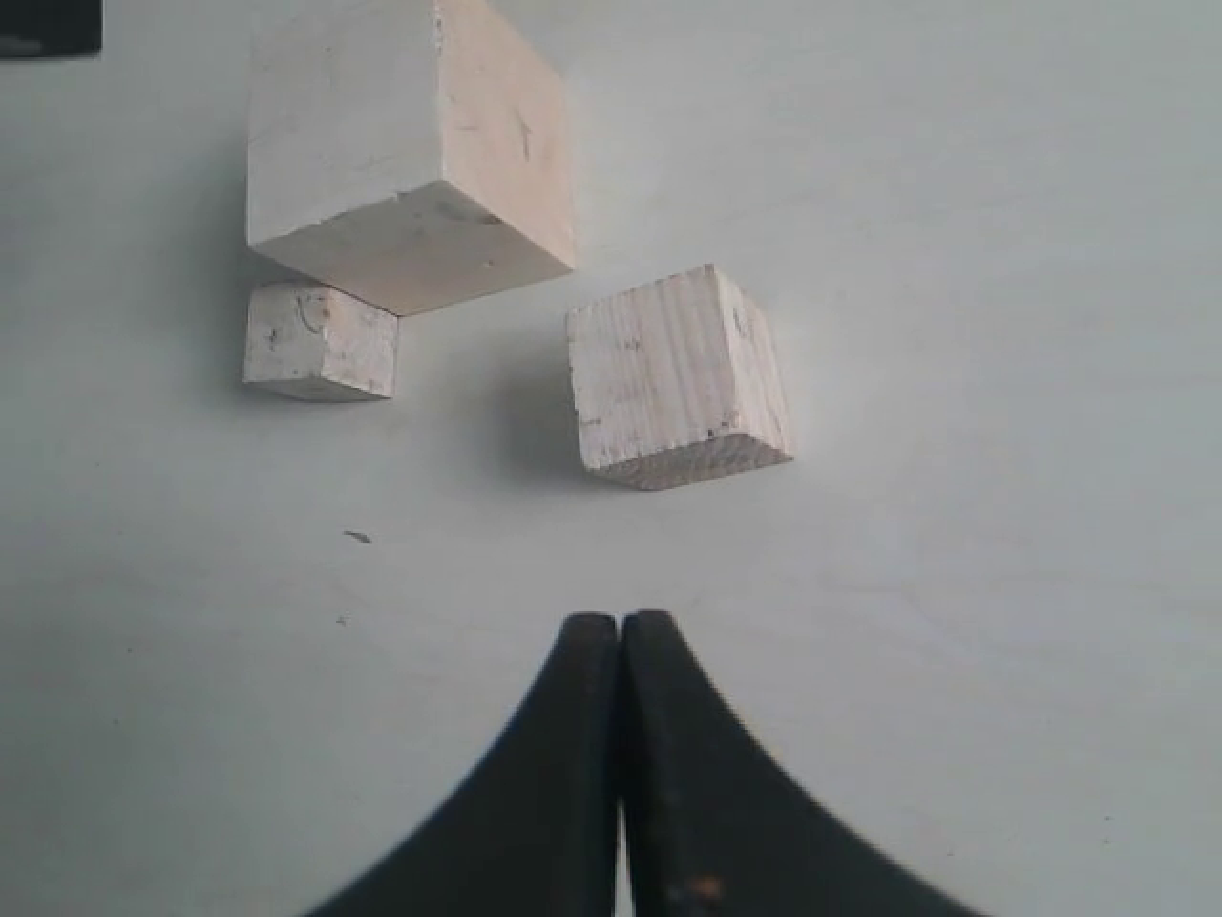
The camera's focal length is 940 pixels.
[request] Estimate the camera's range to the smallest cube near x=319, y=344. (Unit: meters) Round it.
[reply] about 0.34 meters
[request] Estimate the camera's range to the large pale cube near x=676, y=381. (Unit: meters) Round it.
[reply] about 0.26 meters
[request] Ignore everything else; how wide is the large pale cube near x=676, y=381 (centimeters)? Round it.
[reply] about 6 centimeters
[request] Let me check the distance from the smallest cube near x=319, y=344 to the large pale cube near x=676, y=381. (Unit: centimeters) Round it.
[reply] about 15 centimeters
